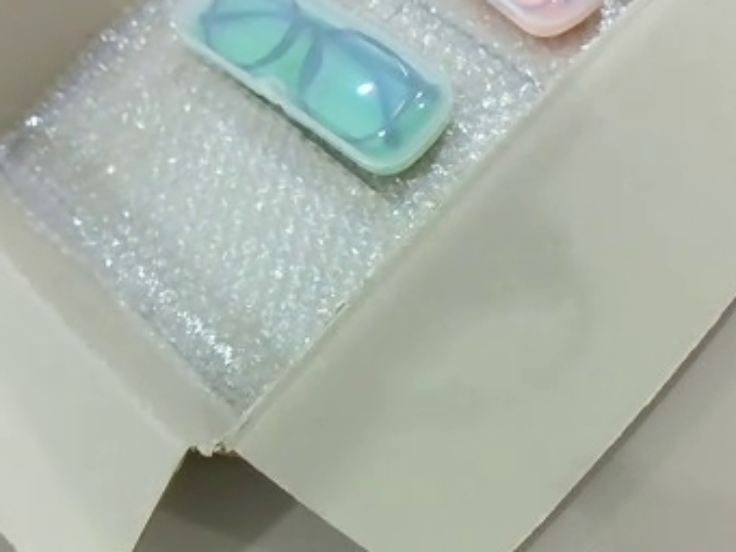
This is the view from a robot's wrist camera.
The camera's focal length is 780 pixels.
In camera coordinates, point [615, 122] has a depth of 290 millimetres.
From the lens, point [522, 59] is about 390 millimetres away.
In the real scene, point [622, 537] and point [27, 141] are separated by 381 millimetres, point to point.
Point [27, 141] is at a depth of 422 millimetres.
From where the picture was taken, point [111, 245] is about 399 millimetres away.
The distance separating point [615, 122] and point [607, 291] is roughly 67 millimetres.
The distance between the lens and point [607, 291] is 302 millimetres.
